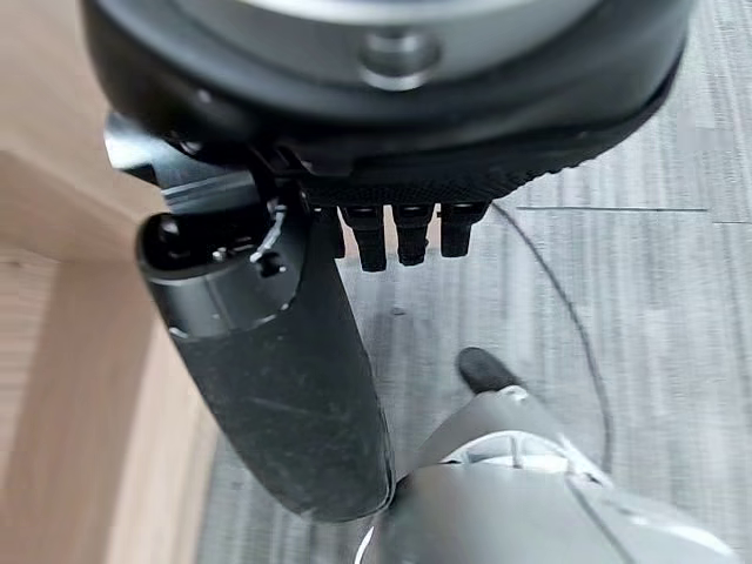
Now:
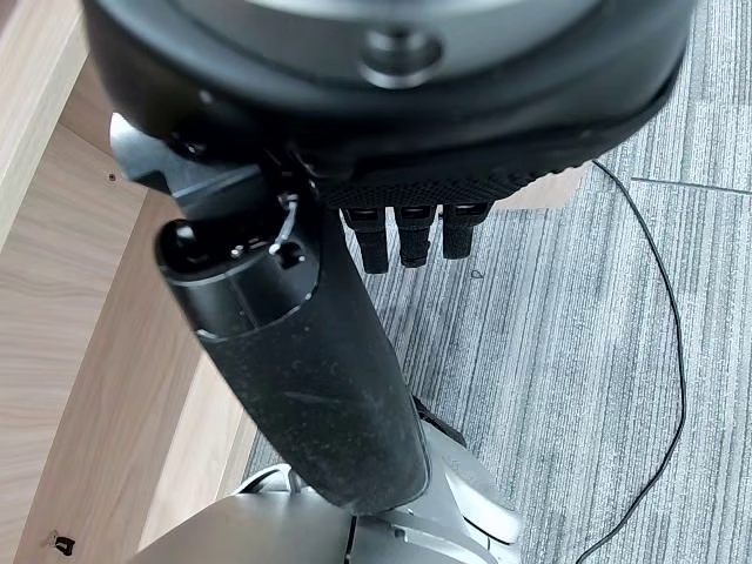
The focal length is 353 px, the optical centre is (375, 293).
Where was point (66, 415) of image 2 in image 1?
out of view
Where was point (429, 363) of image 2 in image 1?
hidden
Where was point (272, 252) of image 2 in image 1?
moved
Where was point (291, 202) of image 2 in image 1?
on the gripper
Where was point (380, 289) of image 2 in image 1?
hidden
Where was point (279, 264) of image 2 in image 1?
on the gripper
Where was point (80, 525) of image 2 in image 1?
out of view
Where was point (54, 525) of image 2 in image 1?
out of view
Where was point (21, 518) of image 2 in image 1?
out of view
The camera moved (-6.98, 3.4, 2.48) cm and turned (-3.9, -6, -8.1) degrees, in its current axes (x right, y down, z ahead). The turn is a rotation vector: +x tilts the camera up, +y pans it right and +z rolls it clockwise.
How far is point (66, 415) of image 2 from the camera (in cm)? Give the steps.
Match in image 1: out of view, so can't triangulate
Estimated depth ~ 60.2 cm
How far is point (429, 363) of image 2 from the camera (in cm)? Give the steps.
Match in image 1: hidden, so can't triangulate
Estimated depth ~ 57.5 cm
